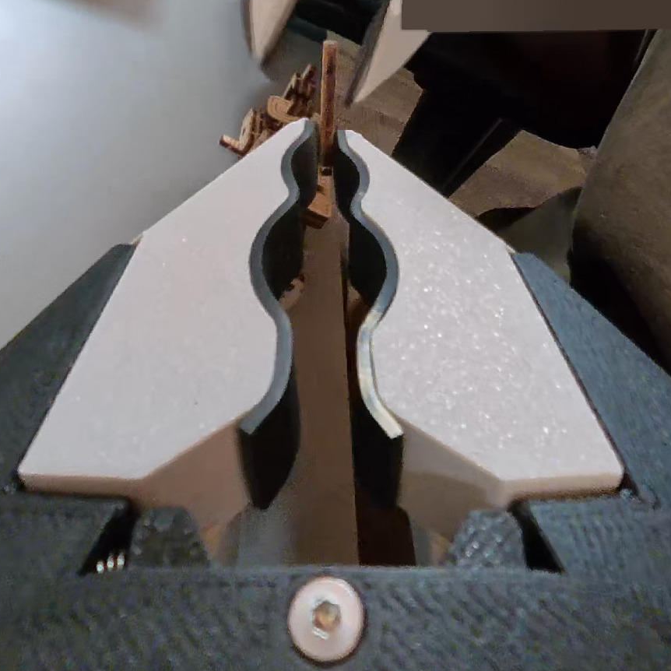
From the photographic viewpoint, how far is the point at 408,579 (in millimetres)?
59

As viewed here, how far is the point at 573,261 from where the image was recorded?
25.0 centimetres

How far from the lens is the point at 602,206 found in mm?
221

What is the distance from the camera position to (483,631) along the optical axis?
0.185ft

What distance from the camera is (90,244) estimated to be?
0.180m

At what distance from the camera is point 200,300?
0.286 ft

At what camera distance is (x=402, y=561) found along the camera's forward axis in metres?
0.198
